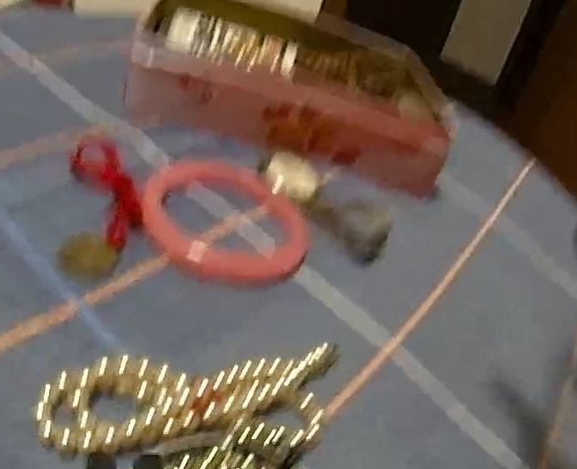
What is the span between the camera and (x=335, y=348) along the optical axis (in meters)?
0.209

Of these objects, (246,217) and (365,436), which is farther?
(246,217)

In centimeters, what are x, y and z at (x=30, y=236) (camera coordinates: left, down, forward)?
(10.0, -0.1, 19.4)

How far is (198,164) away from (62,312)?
0.118m

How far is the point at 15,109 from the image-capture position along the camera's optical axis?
0.258m

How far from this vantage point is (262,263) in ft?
0.743

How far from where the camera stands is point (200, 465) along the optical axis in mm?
140

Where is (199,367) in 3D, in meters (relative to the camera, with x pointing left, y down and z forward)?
(0.030, 0.045, 0.178)

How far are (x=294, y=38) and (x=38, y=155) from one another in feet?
0.845

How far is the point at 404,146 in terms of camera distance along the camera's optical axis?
315 millimetres

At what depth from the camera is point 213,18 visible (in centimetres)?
40.8

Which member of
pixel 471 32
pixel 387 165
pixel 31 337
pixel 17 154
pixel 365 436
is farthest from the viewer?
pixel 471 32

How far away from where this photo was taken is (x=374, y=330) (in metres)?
0.225

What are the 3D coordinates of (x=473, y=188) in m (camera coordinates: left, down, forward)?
(-0.138, -0.037, 0.383)

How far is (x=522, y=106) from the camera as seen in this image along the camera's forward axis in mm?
1798

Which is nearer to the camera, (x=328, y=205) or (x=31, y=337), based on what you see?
(x=31, y=337)

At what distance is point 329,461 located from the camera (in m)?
0.167

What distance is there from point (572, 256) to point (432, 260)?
159 mm

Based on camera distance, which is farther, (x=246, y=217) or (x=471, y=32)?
(x=471, y=32)

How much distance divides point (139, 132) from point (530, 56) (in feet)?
11.272

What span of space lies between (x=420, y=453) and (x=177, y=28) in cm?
34.6

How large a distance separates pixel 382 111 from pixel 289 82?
5.5 cm

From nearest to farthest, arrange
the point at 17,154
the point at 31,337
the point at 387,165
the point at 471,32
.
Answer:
1. the point at 31,337
2. the point at 17,154
3. the point at 387,165
4. the point at 471,32
